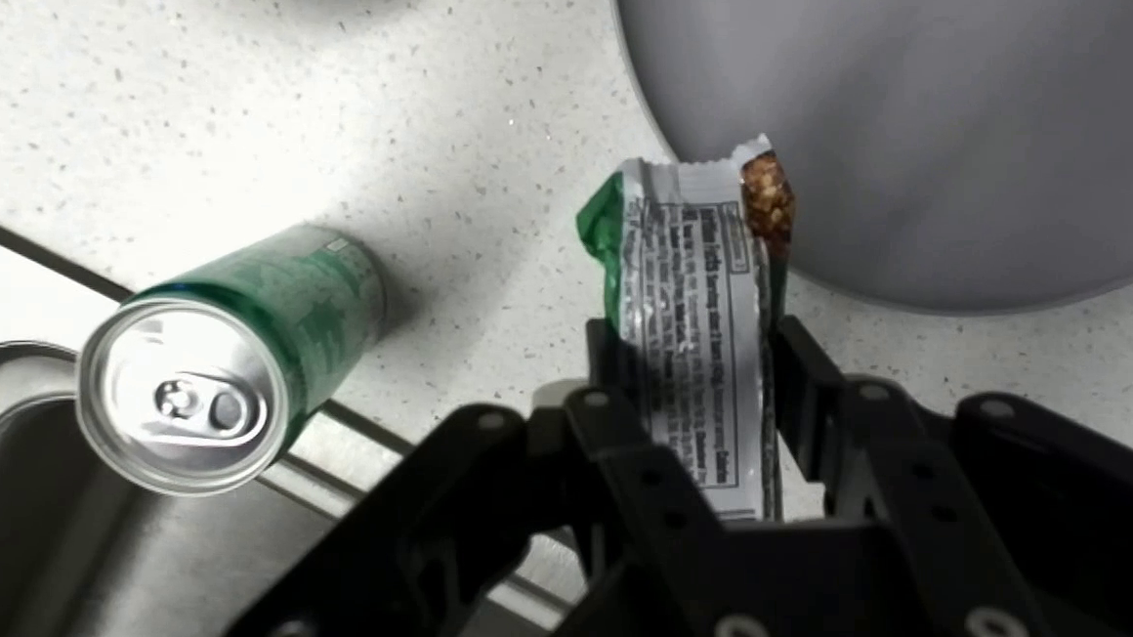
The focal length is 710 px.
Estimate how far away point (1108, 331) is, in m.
0.28
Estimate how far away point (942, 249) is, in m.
0.27
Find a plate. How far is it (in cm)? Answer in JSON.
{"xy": [910, 140], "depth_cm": 25.9}
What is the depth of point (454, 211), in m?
0.27
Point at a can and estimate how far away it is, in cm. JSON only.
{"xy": [314, 304], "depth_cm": 20.8}
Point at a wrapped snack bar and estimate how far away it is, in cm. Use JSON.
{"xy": [692, 267], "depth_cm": 15.6}
